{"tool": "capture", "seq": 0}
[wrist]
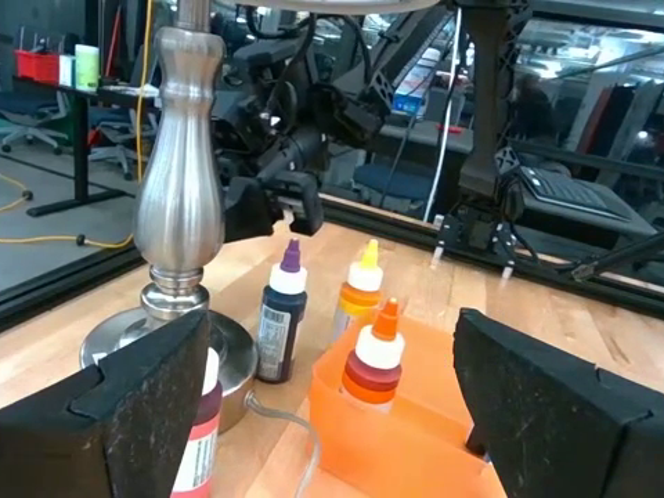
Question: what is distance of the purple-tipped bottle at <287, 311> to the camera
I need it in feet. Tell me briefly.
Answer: 1.1 feet, roughly.

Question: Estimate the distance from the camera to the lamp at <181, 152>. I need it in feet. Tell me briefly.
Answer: About 0.9 feet.

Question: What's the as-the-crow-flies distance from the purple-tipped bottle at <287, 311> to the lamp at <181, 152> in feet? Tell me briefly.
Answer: Around 0.5 feet, point to point.

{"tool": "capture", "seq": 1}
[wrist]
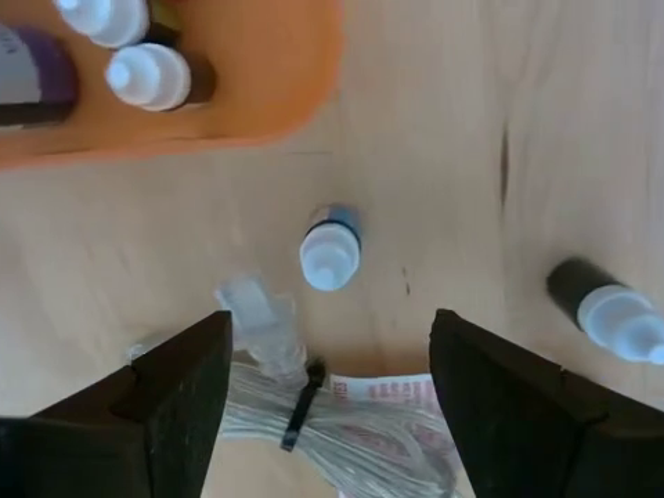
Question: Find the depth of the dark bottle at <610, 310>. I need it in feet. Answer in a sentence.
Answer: It's roughly 0.4 feet from the lens.

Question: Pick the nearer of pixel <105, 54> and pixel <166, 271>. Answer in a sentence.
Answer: Pixel <105, 54> sits closer.

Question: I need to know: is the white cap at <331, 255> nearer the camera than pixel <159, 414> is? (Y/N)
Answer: N

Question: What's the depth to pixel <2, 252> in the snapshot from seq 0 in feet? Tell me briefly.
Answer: 6.2 feet, roughly.

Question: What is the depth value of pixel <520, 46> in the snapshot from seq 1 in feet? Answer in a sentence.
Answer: The depth is 0.5 feet.

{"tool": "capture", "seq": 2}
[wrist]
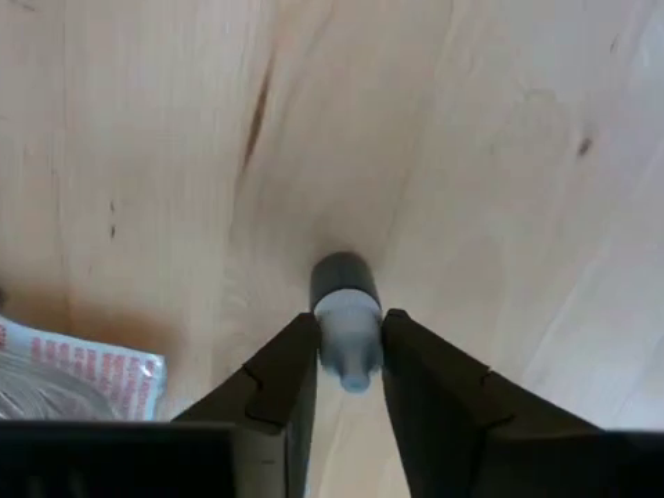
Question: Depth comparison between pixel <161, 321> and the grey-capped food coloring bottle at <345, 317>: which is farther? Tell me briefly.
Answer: Probably pixel <161, 321>.

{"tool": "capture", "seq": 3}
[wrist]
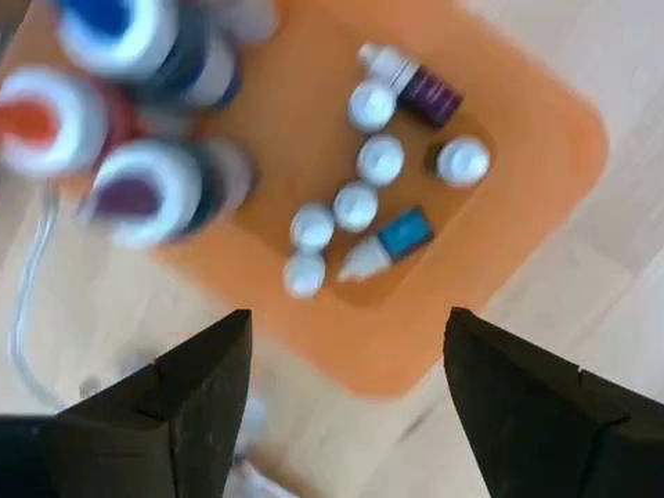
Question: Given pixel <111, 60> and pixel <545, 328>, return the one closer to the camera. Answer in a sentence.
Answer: That's pixel <111, 60>.

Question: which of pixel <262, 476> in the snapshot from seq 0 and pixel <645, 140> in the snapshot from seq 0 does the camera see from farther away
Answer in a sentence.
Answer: My answer is pixel <645, 140> in the snapshot from seq 0.

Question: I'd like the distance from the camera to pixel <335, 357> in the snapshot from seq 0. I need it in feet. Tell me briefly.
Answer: Maybe 1.1 feet.

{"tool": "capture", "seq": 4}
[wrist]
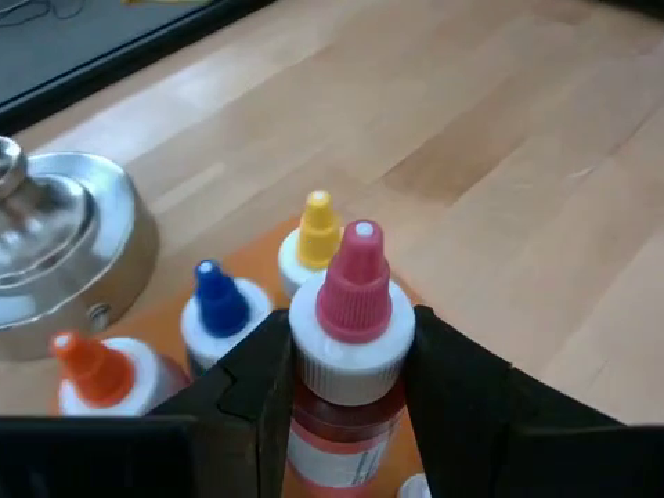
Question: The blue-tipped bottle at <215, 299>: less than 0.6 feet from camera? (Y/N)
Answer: Y

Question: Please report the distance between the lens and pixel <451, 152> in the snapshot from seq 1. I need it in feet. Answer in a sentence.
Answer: The depth is 0.5 feet.

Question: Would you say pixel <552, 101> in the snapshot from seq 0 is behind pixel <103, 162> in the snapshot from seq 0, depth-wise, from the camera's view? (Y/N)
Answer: N

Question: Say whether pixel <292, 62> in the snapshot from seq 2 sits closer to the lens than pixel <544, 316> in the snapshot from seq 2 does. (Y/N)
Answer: Y

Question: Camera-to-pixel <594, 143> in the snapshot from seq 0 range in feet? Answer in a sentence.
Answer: Its depth is about 9.0 feet.

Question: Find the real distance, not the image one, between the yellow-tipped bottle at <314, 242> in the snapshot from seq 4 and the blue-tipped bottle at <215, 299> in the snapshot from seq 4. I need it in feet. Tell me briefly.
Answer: Best guess: 0.1 feet.

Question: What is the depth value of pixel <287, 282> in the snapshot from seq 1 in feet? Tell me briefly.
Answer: Close to 0.6 feet.

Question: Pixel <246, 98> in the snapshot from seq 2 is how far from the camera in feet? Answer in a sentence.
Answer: I'd estimate 0.4 feet.

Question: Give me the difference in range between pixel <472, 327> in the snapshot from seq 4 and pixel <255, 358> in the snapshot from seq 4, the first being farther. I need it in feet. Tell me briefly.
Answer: About 0.5 feet further away.

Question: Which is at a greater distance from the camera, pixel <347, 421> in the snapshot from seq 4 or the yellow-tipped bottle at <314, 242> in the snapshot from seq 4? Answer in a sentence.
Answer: The yellow-tipped bottle at <314, 242> in the snapshot from seq 4 is the more distant one.

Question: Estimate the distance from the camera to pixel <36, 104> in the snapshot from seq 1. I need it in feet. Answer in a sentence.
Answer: It's 0.4 feet away.

